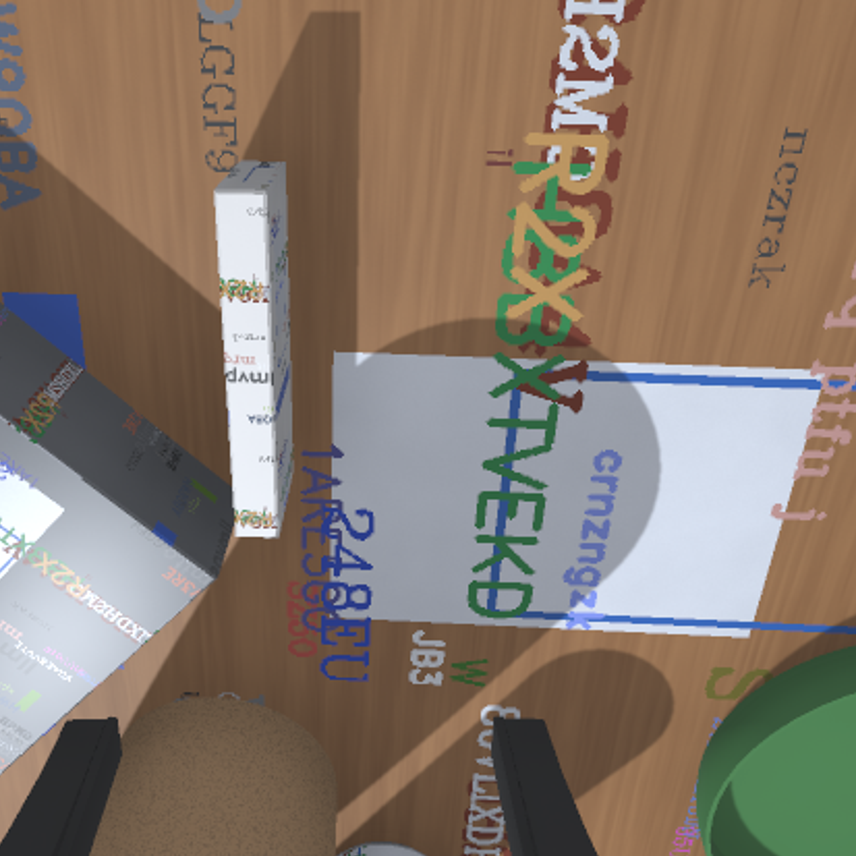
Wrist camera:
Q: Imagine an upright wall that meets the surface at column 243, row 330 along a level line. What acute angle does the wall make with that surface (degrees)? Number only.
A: 90
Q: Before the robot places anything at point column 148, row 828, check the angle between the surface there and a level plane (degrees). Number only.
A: 88
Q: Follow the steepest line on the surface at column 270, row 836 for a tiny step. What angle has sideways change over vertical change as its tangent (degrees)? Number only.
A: 2
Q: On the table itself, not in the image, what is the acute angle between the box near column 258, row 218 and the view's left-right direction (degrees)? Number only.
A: 87
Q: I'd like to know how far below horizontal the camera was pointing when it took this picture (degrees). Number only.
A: 63
